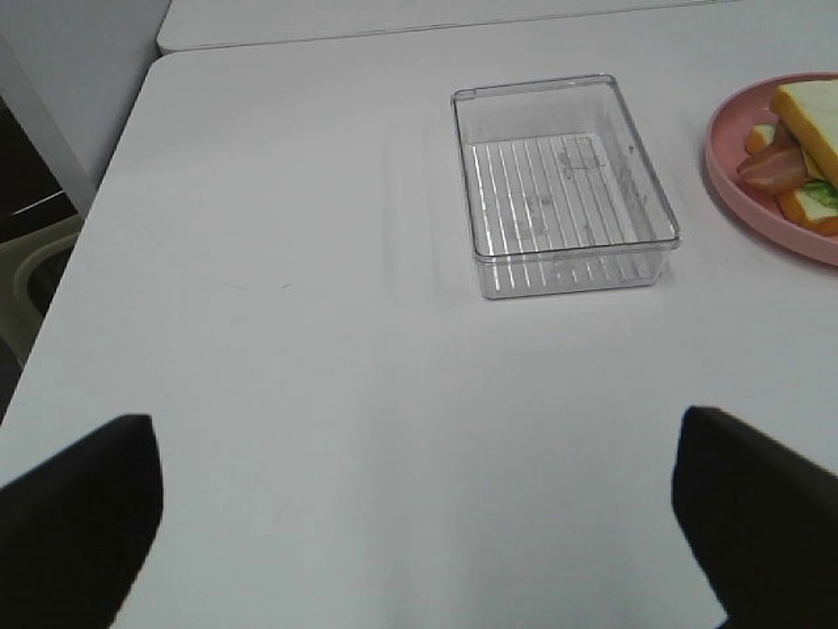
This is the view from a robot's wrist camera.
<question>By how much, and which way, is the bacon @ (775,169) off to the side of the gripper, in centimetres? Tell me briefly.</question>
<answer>Measured left/right from the fingertips, the bacon @ (775,169) sits 26.2 cm to the right.</answer>
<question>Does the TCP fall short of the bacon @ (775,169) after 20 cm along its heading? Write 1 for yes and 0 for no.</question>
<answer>1</answer>
